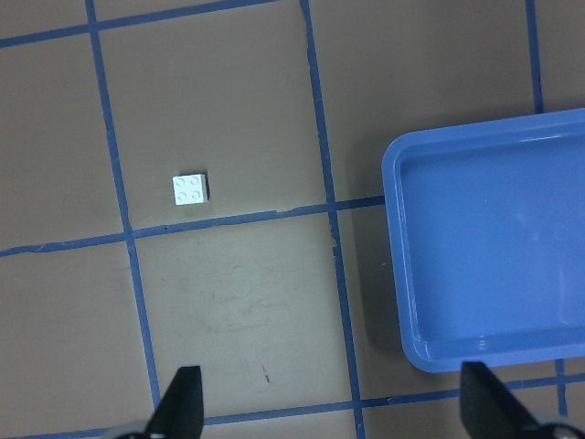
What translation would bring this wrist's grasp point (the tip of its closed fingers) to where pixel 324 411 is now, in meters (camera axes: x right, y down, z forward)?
(0.022, 0.174, 0.350)

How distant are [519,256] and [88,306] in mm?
511

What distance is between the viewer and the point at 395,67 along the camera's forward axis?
46.9 centimetres

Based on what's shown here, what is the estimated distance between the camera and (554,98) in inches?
18.32

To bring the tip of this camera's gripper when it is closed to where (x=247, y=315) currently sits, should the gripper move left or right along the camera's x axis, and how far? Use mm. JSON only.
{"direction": "left", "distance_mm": 70}

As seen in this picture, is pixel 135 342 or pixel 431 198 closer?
pixel 431 198

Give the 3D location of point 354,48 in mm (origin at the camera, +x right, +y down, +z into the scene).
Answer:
(64, -188, 469)

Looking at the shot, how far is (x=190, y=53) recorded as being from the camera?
47.6 centimetres

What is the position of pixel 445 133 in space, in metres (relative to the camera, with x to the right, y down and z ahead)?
(0.157, -0.090, 0.446)

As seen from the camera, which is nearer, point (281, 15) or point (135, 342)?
point (281, 15)

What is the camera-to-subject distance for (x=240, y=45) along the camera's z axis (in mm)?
473

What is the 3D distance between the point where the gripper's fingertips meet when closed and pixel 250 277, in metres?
0.345

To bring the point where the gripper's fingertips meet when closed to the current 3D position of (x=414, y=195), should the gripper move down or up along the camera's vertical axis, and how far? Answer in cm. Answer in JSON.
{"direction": "up", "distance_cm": 8.5}

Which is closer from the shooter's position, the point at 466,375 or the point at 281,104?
the point at 466,375

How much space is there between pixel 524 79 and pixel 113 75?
46.0 cm

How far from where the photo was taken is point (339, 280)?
495 mm

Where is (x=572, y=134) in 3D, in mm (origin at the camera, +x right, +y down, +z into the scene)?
(304, -92, 464)

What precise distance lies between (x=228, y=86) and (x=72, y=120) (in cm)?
18.7

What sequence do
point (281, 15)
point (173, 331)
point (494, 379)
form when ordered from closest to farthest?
point (494, 379) < point (281, 15) < point (173, 331)

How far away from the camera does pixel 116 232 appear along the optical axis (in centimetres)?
50.0

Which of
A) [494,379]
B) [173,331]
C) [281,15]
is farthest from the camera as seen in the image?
[173,331]

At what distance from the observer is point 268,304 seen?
0.501 m

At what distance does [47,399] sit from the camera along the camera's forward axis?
524 millimetres

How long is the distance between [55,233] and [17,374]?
0.186 metres

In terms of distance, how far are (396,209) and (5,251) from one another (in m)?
0.465

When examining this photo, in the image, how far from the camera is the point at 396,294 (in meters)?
0.493

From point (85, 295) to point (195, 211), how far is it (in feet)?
0.558
